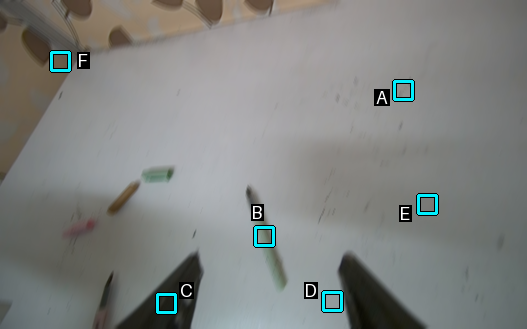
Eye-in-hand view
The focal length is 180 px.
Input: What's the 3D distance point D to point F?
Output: 95.2 cm.
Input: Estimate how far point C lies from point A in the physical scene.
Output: 32.8 cm.
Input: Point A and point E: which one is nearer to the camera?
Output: Point E.
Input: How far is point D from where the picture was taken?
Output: 19.8 cm.
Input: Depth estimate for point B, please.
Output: 23.2 cm.
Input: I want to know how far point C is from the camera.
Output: 7.2 cm.
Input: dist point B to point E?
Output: 19.0 cm.
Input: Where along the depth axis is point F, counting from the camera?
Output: 59.4 cm.
